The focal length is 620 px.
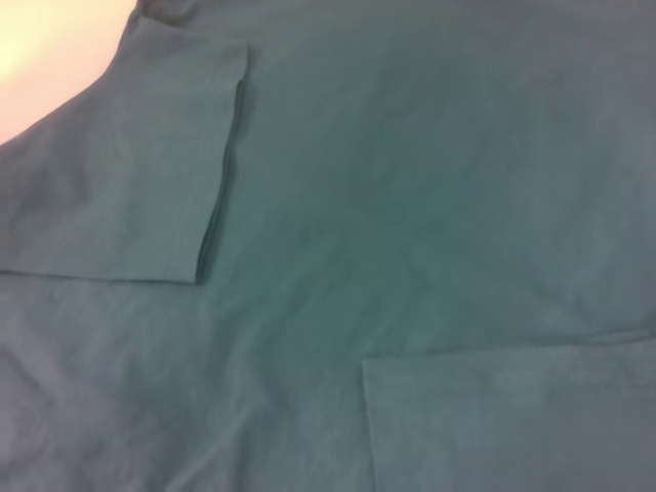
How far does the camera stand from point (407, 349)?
0.308 m

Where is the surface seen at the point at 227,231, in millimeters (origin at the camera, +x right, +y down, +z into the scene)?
(-62, -10, 361)

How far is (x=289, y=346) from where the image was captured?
31.8cm

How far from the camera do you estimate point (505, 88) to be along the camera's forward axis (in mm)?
387

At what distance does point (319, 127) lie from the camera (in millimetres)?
391

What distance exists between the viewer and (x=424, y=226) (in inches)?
13.53

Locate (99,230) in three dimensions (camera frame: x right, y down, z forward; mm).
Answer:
(-140, -10, 373)

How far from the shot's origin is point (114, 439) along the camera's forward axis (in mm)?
308

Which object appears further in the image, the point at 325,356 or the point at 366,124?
the point at 366,124

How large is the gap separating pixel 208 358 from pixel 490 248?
15.9cm

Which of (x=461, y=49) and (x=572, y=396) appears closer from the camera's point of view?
(x=572, y=396)

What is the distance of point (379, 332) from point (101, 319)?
0.500ft

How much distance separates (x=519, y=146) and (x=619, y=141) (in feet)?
0.179

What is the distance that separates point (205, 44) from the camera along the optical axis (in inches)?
17.50

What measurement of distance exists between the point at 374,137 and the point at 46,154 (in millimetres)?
215

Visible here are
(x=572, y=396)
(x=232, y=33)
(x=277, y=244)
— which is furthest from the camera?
(x=232, y=33)

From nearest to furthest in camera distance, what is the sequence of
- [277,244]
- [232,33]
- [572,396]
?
[572,396] < [277,244] < [232,33]

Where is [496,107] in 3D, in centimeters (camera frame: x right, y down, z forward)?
(9.9, -8.6, 38.0)

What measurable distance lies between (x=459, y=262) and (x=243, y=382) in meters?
0.128

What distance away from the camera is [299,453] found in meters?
0.290

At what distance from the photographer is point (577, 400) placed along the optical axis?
0.286 meters

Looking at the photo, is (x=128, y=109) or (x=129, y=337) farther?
(x=128, y=109)

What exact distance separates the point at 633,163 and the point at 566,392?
14.0 cm
